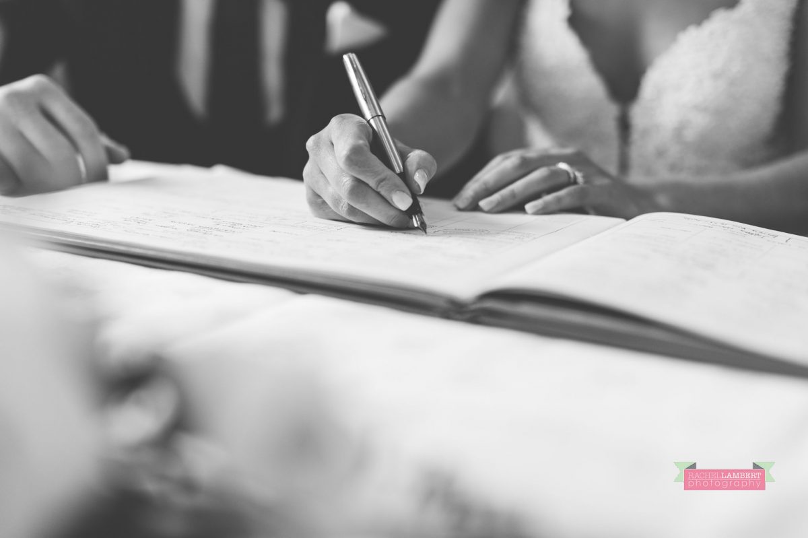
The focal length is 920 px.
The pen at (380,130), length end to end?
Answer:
5.2 in
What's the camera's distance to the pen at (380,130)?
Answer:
24.5 in
